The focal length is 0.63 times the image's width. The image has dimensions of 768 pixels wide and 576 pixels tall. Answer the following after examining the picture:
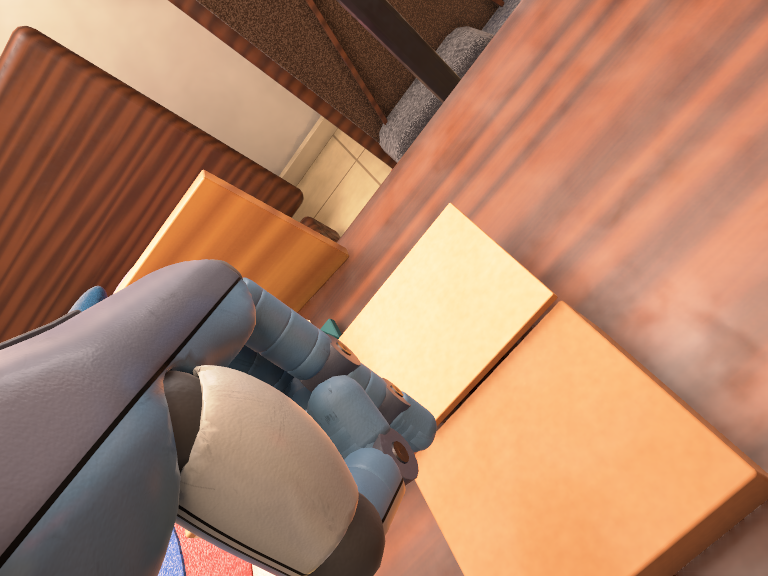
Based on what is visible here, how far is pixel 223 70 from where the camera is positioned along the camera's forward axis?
6.809 ft

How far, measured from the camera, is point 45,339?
0.071m

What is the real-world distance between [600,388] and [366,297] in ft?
0.841

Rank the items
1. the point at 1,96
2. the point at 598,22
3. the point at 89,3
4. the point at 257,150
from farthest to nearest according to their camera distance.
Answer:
1. the point at 257,150
2. the point at 89,3
3. the point at 1,96
4. the point at 598,22

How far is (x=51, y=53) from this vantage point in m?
1.340

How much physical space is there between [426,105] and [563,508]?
128.6 cm

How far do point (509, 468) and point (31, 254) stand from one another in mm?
1832

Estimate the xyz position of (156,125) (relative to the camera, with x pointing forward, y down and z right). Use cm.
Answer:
(153.7, -50.6, -70.9)

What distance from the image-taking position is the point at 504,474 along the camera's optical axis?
24.4 centimetres

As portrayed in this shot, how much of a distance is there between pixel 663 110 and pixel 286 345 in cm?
30.1

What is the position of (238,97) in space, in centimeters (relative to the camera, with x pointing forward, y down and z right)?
(215.8, -83.3, -63.6)

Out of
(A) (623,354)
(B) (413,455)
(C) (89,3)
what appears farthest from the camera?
(C) (89,3)

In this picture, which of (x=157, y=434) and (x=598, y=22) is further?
(x=598, y=22)

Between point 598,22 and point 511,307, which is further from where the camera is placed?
point 598,22

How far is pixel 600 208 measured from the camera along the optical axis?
0.317 meters

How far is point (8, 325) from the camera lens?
1706 mm

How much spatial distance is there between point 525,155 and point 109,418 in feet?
1.204

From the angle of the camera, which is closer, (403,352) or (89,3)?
(403,352)

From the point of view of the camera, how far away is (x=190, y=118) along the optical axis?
213.0cm

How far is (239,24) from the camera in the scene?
1191 millimetres

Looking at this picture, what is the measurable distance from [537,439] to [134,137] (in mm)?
1638

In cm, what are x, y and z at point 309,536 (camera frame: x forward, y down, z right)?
(8.0, 4.0, -1.2)

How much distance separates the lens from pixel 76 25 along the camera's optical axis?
180.4cm
